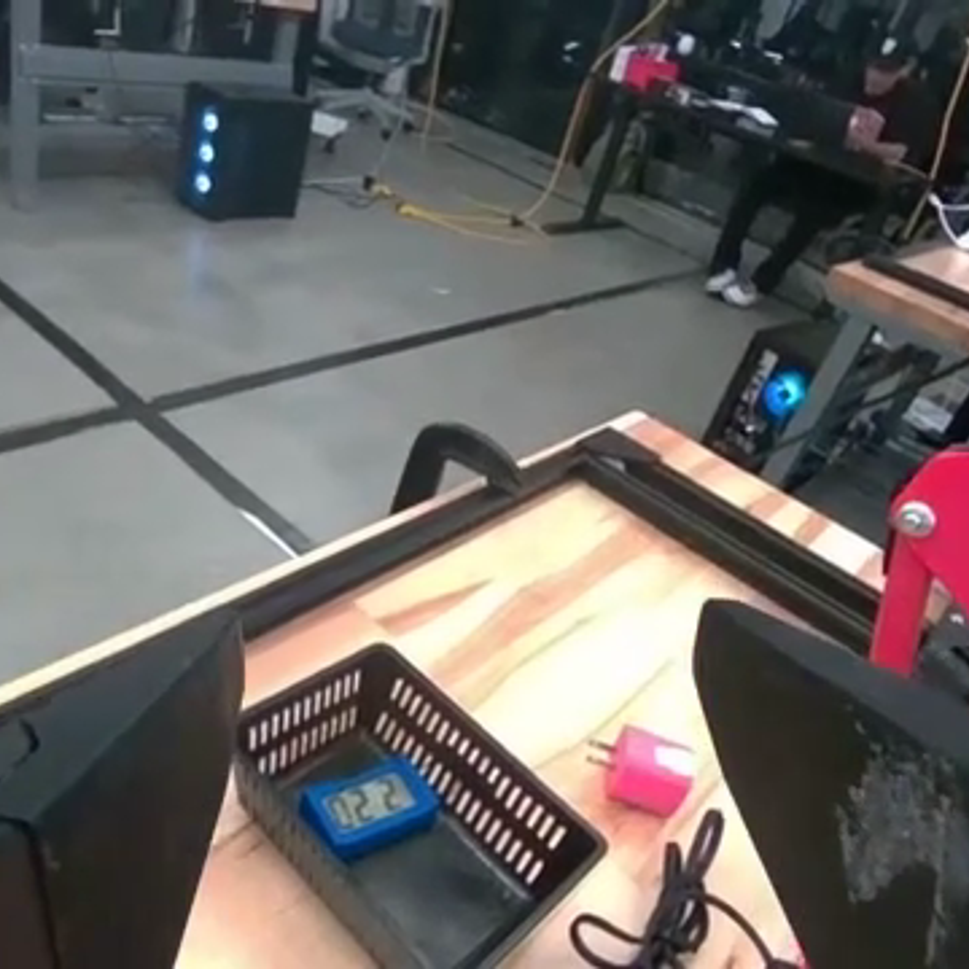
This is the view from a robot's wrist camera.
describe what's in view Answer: A wooden workbench holds a dark slotted basket with a blue digital display inside, next to a pink plug adapter and a coiled black cable, with a person at a desk and lit-up computers in the background.
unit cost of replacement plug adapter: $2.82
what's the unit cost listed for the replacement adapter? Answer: The listed unit cost is $2.82.
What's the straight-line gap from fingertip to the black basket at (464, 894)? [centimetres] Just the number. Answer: 34.8
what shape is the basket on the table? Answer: The basket is rectangular with an open top.
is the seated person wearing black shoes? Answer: No, they're white.
